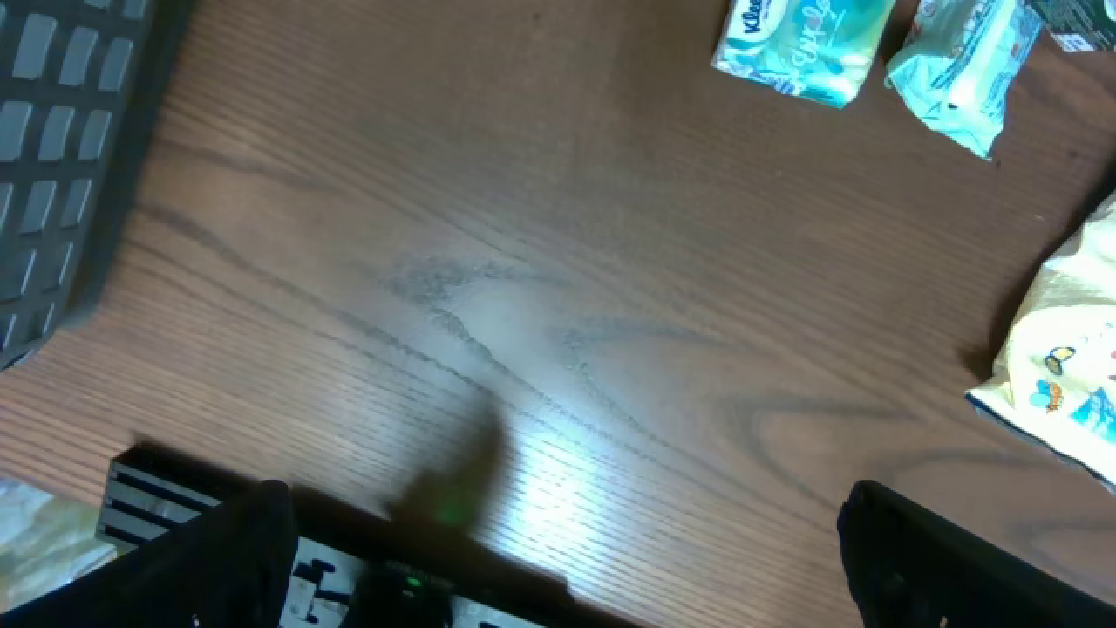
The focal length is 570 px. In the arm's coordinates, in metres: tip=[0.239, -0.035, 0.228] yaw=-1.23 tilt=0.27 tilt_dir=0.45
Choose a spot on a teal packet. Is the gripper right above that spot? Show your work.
Teal packet: pixel (954, 67)
Going straight down, the gripper lands at: (571, 294)
Error right in the image ≈ 0.176 m
Error up in the image ≈ 0.116 m
Image right, in the arm's axes = (cos(yaw), sin(yaw)) = (cos(-1.23), sin(-1.23)) = (0.334, -0.942)
Image up, in the arm's axes = (-sin(yaw), cos(yaw)) = (0.942, 0.334)
Move = error right · image right + error up · image up = 0.176 · (0.334, -0.942) + 0.116 · (0.942, 0.334) = (0.168, -0.127) m
Goal = tip + move = (0.239, -0.035) + (0.168, -0.127) = (0.407, -0.162) m
Distance to move = √(0.168² + (-0.127)²) = 0.211 m
Lined up (within 0.02 m)? 0.211 ≥ 0.02, so no
